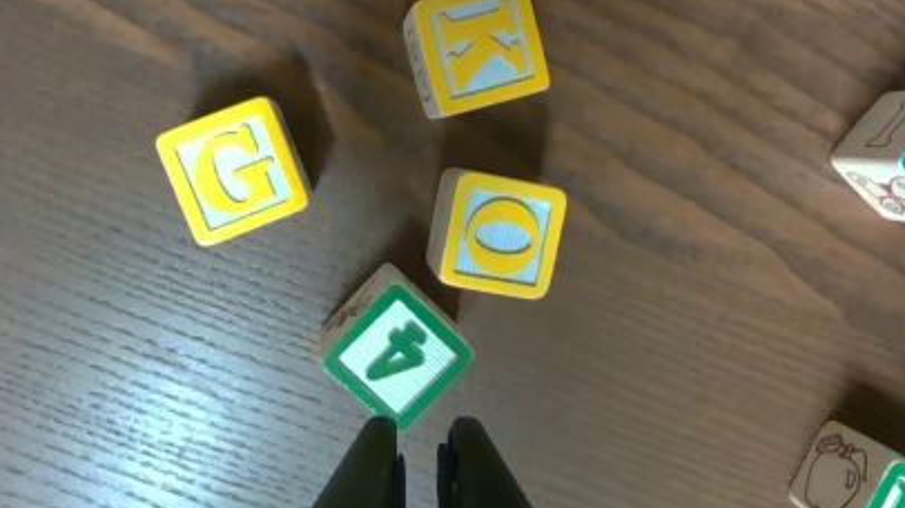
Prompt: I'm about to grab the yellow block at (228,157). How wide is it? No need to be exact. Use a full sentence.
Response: The yellow block at (228,157) is approximately 3 centimeters in width.

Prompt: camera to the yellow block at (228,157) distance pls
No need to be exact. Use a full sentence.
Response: Measured from the camera, the yellow block at (228,157) is 18 centimeters away.

